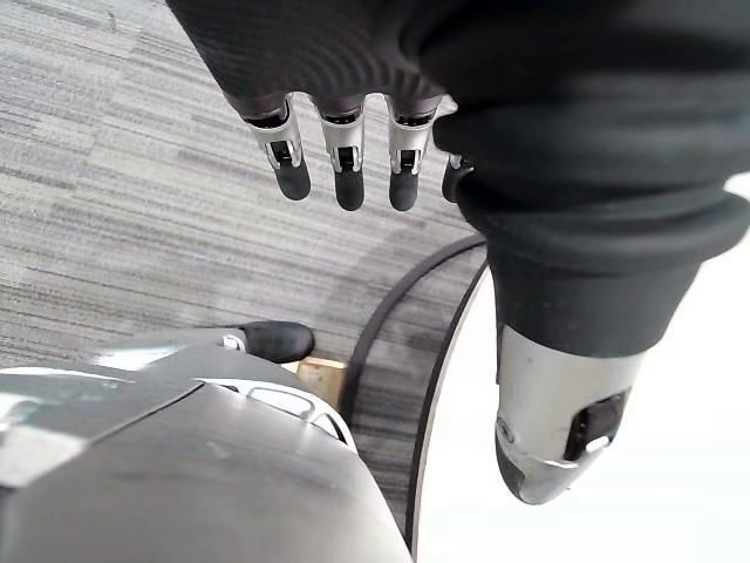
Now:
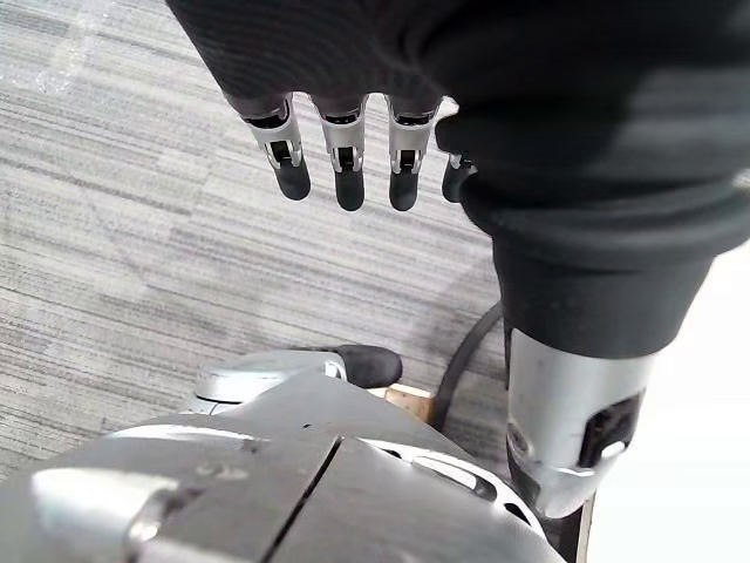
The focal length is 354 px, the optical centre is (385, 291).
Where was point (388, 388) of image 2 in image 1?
[301, 362]
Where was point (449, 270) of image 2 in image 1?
[361, 244]
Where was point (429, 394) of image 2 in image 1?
[342, 365]
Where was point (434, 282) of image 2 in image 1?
[346, 256]
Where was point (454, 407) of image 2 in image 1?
[365, 375]
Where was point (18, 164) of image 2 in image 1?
out of view
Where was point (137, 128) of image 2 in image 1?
[9, 93]
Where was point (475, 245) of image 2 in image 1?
[386, 219]
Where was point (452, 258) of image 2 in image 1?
[364, 232]
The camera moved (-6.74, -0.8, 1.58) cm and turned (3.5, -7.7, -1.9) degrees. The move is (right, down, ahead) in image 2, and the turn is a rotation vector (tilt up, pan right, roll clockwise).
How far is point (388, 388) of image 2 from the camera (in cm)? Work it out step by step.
In image 1: (301, 362)
Lens distortion: small
Without the rotation = (301, 362) rotated by (-3.5, 7.7, 1.9) degrees = (347, 381)
Shift in x = 347 - 388 = -41 px
Pixels from centre = 347 - 385 = -38 px
Depth = (focal length * move right - pixels from centre * move ahead) / shift = (354 * (-6.74) - (-38) * 1.58) / (-41) = (-2385.96 - (-60.04)) / (-41) = -2325.92 / (-41) = 56.7 cm
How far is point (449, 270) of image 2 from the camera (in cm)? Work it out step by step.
In image 1: (361, 244)
Lens distortion: small
Without the rotation = (361, 244) rotated by (-3.5, 7.7, 1.9) degrees = (410, 266)
Shift in x = 410 - 449 = -39 px
Pixels from centre = 410 - 385 = 25 px
Depth = (focal length * move right - pixels from centre * move ahead) / shift = (354 * (-6.74) - 25 * 1.58) / (-39) = (-2385.96 - 39.5) / (-39) = -2425.46 / (-39) = 62.2 cm
